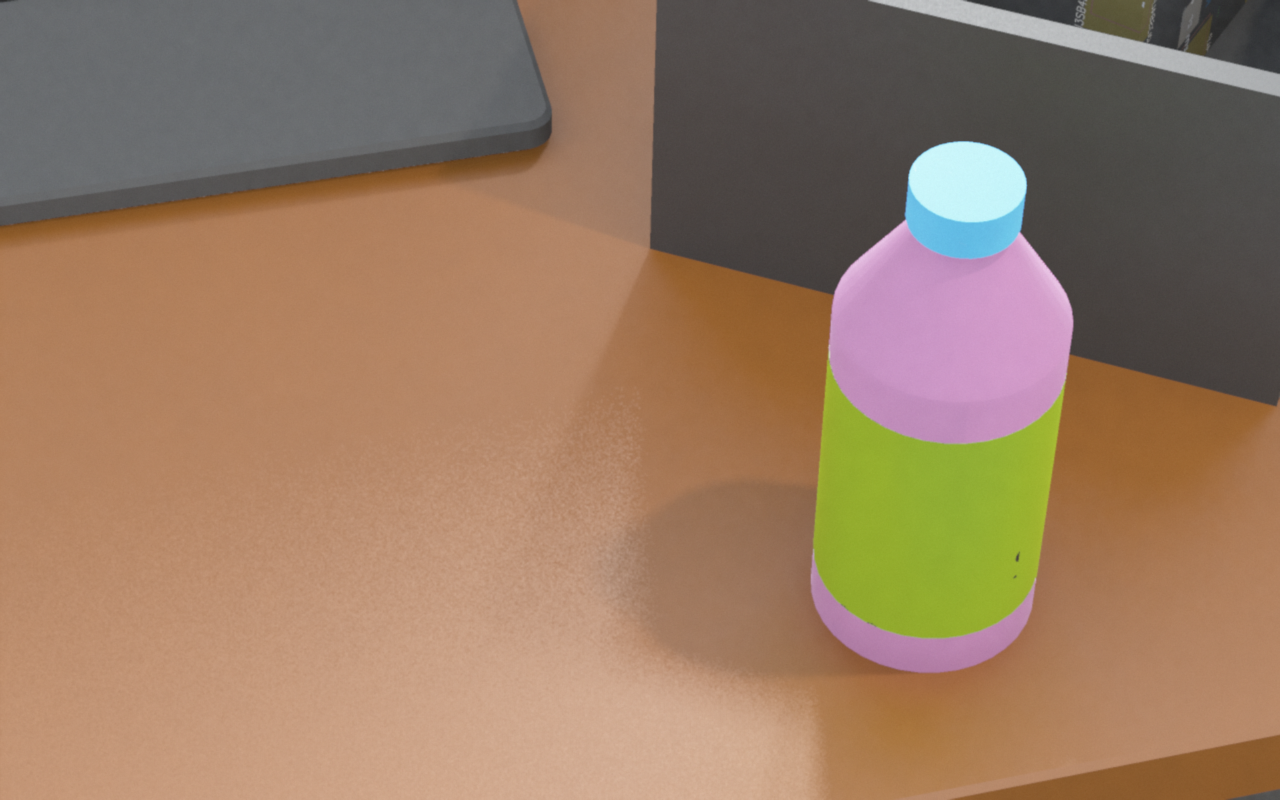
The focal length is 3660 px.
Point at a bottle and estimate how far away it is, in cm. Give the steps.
Location: (940, 423)
Endpoints: (825, 391), (1058, 422)
Size in the image = sqrt((1058 - 825)^2 + (422 - 391)^2) = 235 px
Real size: about 6.3 cm
Depth = focal length * real size / size in the image = 3660 * 6.3 / 235 = 98.1 cm
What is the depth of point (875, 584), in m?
1.011
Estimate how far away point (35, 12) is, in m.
1.202
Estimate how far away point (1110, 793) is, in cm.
102.1
